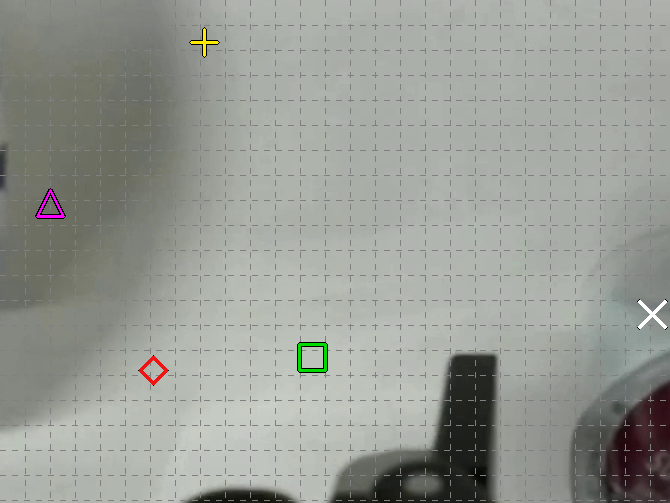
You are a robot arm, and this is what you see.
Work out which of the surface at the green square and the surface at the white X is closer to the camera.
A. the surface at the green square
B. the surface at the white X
B
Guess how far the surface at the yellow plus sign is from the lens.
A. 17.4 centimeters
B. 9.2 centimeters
A
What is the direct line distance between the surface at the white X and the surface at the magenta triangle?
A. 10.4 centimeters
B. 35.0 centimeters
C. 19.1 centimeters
A
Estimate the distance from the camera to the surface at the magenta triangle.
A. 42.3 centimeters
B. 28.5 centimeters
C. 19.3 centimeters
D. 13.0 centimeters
C
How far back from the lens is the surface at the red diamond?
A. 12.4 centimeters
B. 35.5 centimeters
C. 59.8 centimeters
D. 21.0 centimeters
D
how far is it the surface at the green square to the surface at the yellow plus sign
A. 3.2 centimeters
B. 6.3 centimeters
B
